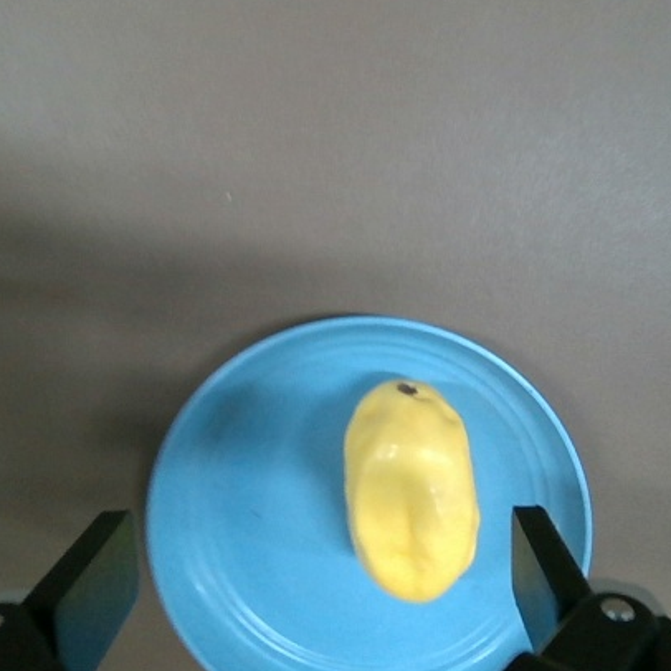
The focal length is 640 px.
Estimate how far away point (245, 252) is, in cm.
29.1
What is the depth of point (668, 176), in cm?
28.3
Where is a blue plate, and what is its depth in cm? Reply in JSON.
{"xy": [270, 597], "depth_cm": 29.8}
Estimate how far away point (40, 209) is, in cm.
29.2
